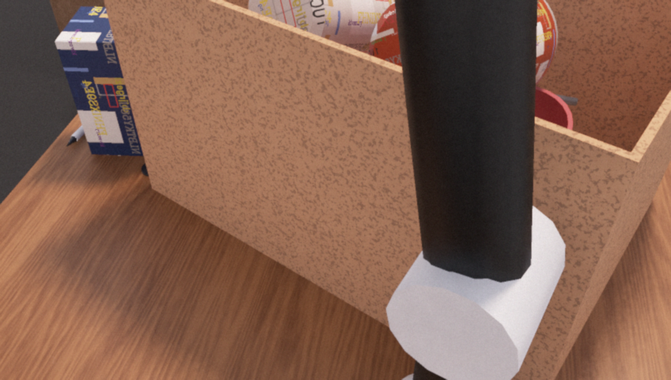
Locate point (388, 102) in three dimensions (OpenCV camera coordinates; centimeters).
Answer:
(2.9, -4.9, 36.1)

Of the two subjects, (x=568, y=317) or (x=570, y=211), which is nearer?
(x=570, y=211)

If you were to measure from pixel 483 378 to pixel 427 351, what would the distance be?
0.090 feet

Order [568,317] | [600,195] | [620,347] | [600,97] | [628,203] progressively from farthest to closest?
[600,97] → [620,347] → [568,317] → [628,203] → [600,195]

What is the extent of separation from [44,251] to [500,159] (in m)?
0.44

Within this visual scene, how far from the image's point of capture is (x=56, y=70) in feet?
6.52

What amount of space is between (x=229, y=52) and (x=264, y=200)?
0.405 feet

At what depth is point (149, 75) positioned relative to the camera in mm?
496

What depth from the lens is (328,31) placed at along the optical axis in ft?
1.46

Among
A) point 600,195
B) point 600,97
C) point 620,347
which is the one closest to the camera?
point 600,195

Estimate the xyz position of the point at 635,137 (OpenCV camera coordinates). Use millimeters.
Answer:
(260, -46, 562)

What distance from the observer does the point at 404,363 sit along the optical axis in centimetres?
46.5

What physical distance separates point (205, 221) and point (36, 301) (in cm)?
14.8

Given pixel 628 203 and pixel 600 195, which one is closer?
pixel 600 195

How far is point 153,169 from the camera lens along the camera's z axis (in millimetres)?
580

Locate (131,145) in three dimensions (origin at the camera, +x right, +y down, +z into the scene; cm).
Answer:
(-19.8, -4.3, 62.9)

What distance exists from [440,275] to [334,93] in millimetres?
151

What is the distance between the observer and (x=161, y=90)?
0.50 m

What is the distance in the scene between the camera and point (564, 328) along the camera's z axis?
0.38 m

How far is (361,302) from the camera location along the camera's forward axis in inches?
19.39

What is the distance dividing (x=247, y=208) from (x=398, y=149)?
18.2 centimetres

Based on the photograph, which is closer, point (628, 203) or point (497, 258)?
point (497, 258)

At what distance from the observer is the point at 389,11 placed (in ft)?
1.28
